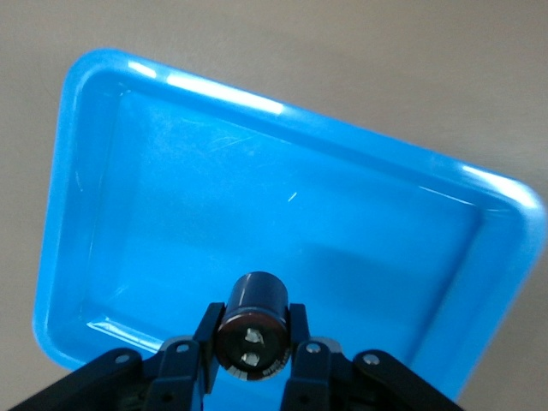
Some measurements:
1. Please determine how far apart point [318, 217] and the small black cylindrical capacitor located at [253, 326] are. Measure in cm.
13.6 cm
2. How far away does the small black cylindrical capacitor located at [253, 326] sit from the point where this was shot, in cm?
12.7 cm
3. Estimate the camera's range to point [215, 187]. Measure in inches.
10.1 in
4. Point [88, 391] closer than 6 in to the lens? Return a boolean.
true
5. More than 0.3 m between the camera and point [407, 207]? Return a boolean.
false
